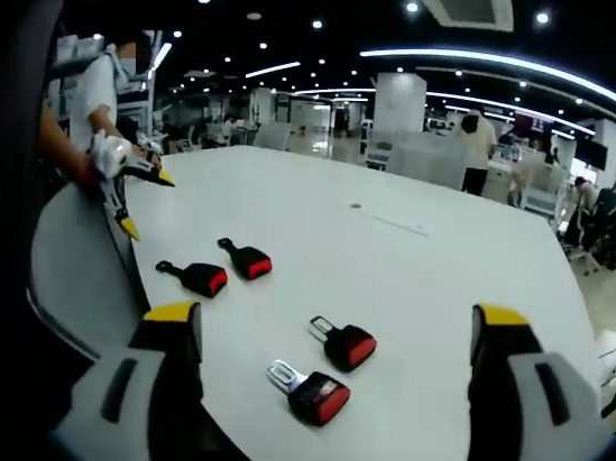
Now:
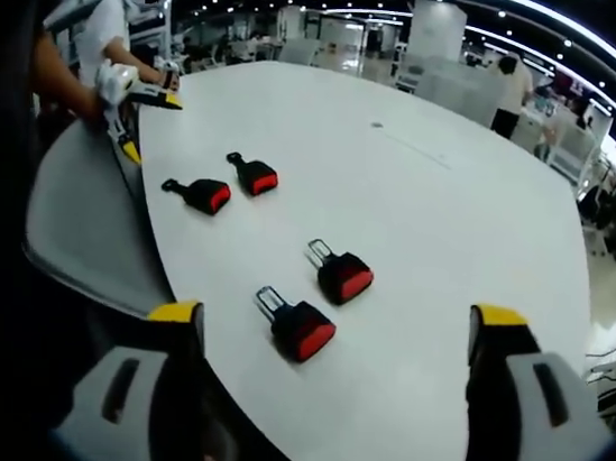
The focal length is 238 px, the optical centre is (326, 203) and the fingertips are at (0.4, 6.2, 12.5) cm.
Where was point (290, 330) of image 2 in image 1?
[308, 398]
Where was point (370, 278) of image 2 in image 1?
[374, 345]
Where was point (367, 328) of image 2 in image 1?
[378, 390]
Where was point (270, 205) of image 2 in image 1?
[267, 288]
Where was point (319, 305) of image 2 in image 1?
[330, 373]
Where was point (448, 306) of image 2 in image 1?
[448, 360]
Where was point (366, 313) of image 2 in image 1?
[375, 377]
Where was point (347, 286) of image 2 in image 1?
[354, 353]
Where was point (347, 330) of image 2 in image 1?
[359, 394]
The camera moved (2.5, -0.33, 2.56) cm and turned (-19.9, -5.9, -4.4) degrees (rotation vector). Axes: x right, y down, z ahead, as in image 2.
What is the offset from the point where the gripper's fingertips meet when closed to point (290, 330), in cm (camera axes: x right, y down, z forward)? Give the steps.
Match in image 1: (308, 398)
Lens distortion: too large to triangulate
Depth by eye ≈ 19.3 cm
Right of the camera ≈ -3.3 cm
Down from the camera ≈ 11.6 cm
From the fingertips = (right, down, depth) − fingertips = (-3.3, 11.6, 19.3) − (0.4, 6.2, 12.5) = (-3.7, 5.4, 6.8) cm
Is that point where the fingertips would close? no
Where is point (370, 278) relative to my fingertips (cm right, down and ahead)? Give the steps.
Match in image 1: (374, 345)
Lens distortion: too large to triangulate
Depth by eye ≈ 25.6 cm
Right of the camera ≈ 5.0 cm
Down from the camera ≈ 8.5 cm
From the fingertips = (right, down, depth) − fingertips = (5.0, 8.5, 25.6) − (0.4, 6.2, 12.5) = (4.6, 2.3, 13.1) cm
Is that point where the fingertips would close? no
